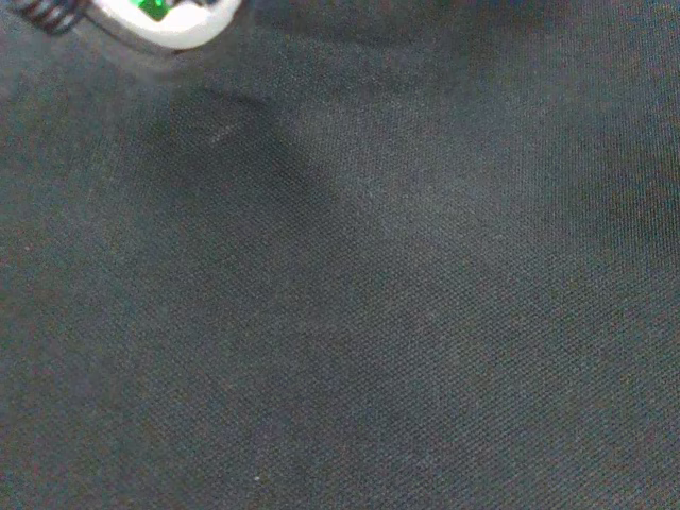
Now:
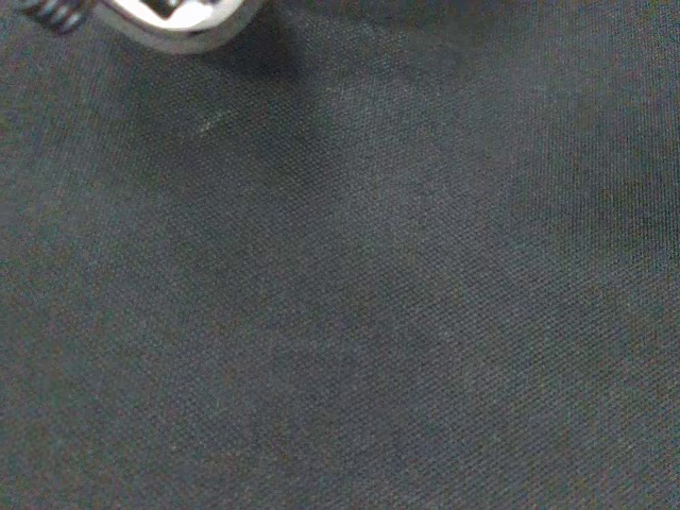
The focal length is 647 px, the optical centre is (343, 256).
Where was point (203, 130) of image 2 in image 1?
[214, 141]
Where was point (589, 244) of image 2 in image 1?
[560, 234]
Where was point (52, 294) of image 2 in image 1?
[85, 286]
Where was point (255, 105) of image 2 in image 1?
[259, 118]
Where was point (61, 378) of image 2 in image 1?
[94, 358]
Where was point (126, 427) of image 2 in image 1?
[153, 399]
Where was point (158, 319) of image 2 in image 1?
[178, 306]
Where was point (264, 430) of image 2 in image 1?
[272, 401]
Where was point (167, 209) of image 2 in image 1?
[183, 211]
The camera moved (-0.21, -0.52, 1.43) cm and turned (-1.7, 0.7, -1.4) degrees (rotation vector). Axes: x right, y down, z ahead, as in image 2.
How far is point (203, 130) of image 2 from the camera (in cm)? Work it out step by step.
Match in image 1: (214, 141)
Lens distortion: small
With the camera's turn undone = (214, 141) rotated by (1.7, -0.7, 1.4) degrees = (208, 118)
Shift in y = 118 - 130 = -12 px
Pixels from centre = 118 - 256 = -138 px
Depth = (focal length · move down - pixels from centre · move ahead) / shift = (647 · (-0.52) - (-138) · 1.43) / (-12) = (-336.44 - (-197.34)) / (-12) = -139.1 / (-12) = 11.6 cm
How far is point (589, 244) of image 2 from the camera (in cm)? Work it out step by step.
Match in image 1: (560, 234)
Lens distortion: small
With the camera's turn undone = (560, 234) rotated by (1.7, -0.7, 1.4) degrees = (552, 220)
Shift in x = 552 - 589 = -37 px
Pixels from centre = 552 - 343 = 209 px
Depth = (focal length · move right - pixels from centre · move ahead) / shift = (647 · (-0.21) - 209 · 1.43) / (-37) = (-135.87 - 298.87) / (-37) = -434.74 / (-37) = 11.7 cm
